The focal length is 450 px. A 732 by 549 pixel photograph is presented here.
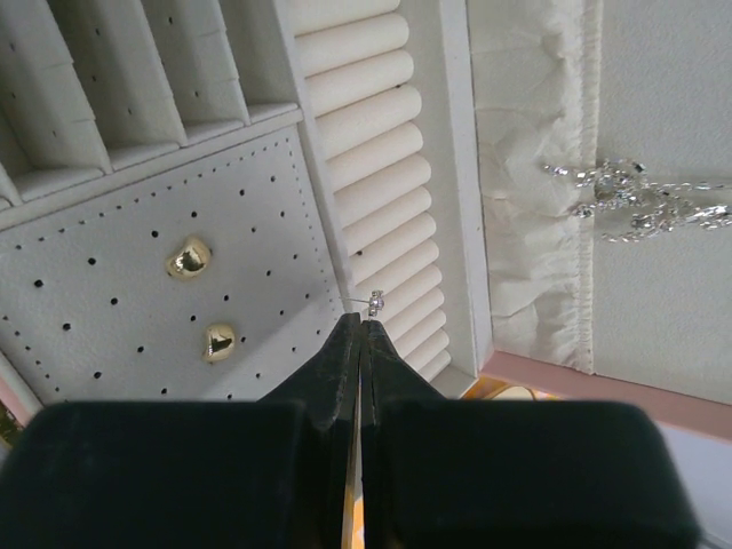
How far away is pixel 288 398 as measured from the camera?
7.9 centimetres

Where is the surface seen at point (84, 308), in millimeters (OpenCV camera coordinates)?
(-70, 8, 110)

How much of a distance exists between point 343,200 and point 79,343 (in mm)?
99

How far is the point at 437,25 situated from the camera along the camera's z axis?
16.7 centimetres

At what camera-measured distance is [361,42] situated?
16.1 centimetres

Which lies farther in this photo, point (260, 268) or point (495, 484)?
point (260, 268)

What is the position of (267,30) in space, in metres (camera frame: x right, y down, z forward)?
(-0.030, -0.073, 0.133)

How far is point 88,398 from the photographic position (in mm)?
115

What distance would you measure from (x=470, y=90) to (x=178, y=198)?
5.18 inches

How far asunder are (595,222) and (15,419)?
0.674 feet

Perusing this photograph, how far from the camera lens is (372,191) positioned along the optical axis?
0.181 meters

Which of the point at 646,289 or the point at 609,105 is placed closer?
the point at 609,105

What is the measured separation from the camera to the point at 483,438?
0.107ft

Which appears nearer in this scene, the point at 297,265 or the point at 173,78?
the point at 173,78

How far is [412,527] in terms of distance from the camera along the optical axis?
0.100 ft

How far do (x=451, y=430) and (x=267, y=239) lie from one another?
4.74 inches

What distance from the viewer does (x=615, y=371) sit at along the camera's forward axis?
22.1 centimetres

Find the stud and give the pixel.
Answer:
(374,300)
